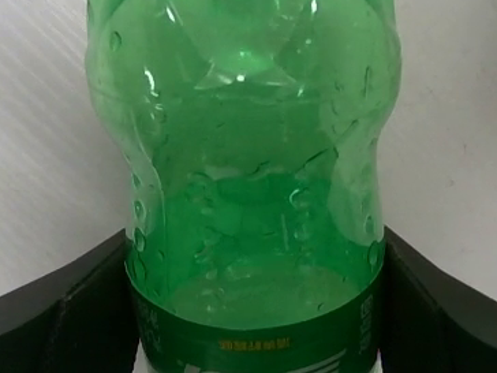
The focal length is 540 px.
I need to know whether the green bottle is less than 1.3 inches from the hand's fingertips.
No.
